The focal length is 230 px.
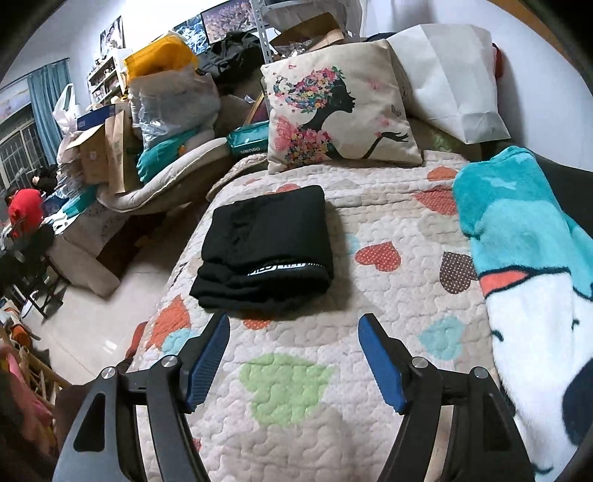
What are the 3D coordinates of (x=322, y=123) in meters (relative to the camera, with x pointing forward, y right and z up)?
(0.446, 0.067, 0.294)

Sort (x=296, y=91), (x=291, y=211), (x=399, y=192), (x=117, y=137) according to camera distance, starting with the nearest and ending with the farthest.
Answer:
(x=291, y=211) → (x=399, y=192) → (x=296, y=91) → (x=117, y=137)

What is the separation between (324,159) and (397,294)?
372 millimetres

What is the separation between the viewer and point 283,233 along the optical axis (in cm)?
28.2

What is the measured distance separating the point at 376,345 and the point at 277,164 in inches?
21.21

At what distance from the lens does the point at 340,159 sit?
0.492m

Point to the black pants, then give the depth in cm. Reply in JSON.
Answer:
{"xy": [265, 252], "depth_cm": 26.5}

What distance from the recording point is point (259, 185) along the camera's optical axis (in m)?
0.514

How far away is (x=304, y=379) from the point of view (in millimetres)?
202

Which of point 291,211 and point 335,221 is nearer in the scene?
point 291,211

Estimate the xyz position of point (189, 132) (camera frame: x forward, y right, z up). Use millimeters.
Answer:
(689, -380, 449)

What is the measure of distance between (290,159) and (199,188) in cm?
30.0

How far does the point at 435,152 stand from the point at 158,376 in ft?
2.080

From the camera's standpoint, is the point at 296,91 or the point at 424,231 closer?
the point at 424,231

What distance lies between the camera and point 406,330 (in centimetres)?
21.6

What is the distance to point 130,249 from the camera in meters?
1.079

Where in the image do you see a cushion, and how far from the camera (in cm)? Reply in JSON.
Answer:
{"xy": [334, 108], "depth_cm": 42.8}

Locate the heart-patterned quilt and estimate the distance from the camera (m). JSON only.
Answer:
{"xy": [371, 297], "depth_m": 0.259}

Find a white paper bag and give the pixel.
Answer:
(452, 78)

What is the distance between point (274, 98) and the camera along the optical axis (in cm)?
49.4

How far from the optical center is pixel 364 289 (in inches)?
10.63
